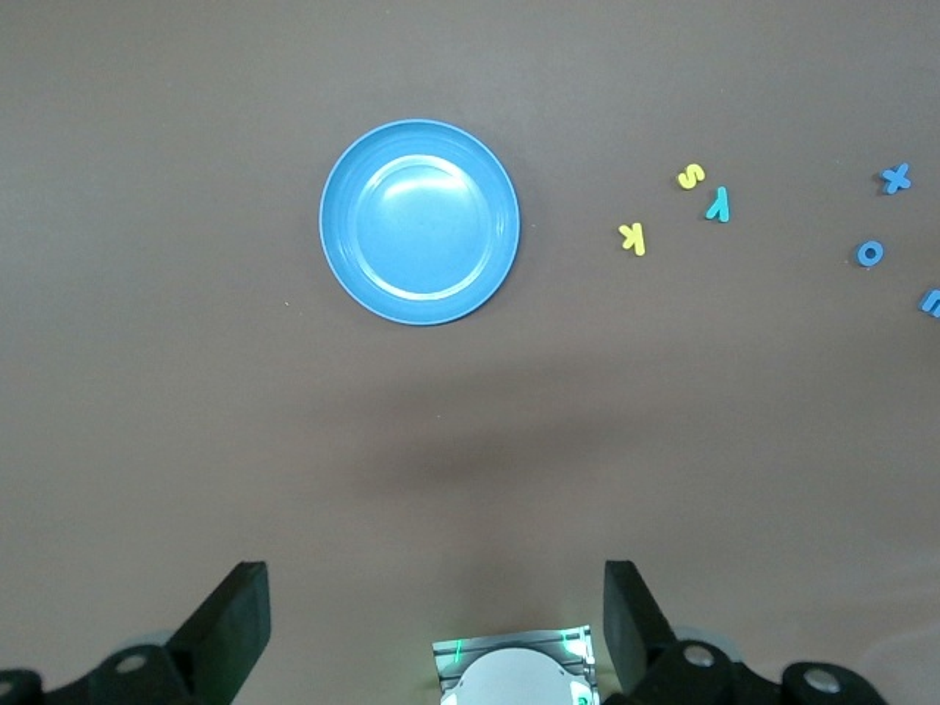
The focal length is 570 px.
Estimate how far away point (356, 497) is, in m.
0.649
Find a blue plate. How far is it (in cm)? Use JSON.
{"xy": [419, 206], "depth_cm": 57.1}
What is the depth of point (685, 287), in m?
0.591
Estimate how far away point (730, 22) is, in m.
0.534
